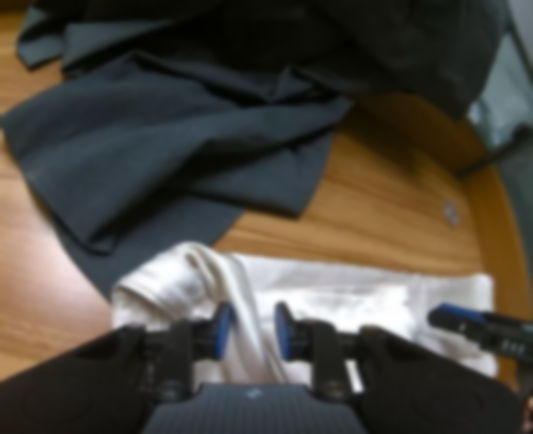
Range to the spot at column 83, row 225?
145 mm

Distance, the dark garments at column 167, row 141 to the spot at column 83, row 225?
77 mm

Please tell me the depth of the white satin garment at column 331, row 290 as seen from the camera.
240 mm

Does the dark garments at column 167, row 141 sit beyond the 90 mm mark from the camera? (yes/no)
yes

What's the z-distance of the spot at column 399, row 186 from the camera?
404 mm

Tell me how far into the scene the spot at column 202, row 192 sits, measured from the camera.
211 mm

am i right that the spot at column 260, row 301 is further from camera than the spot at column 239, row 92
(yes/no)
no

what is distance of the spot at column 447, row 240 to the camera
446 mm

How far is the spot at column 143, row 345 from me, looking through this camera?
79 mm

